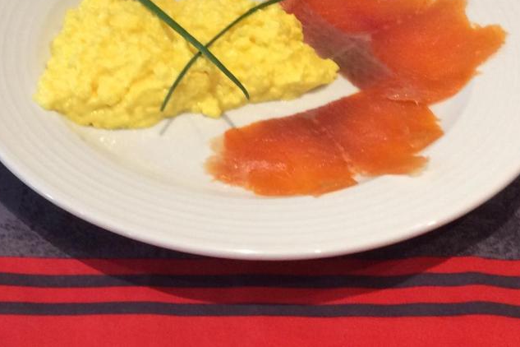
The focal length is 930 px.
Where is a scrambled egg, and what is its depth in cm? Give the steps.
Location: (150, 58)
Opposite edges: (47, 68), (334, 63)
Size in pixels = sqrt((334 - 47)^2 + (68 - 63)^2) = 287 px
Actual size ≈ 13.0 cm
Depth = focal length * actual size / size in pixels = 930 * 13.0 / 287 = 42.1 cm
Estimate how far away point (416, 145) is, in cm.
39.4
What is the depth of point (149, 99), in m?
0.405
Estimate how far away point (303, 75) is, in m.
0.422
